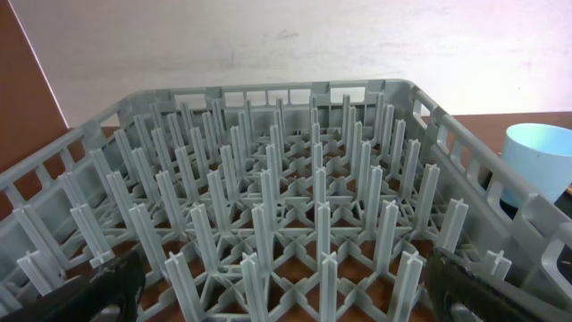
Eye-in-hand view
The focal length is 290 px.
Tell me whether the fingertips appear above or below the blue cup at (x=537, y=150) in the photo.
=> below
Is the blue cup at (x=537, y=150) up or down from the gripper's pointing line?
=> down
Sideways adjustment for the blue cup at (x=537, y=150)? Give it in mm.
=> right: 263mm
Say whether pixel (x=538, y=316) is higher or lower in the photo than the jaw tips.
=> lower
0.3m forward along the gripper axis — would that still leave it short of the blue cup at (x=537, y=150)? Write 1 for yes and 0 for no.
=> 0
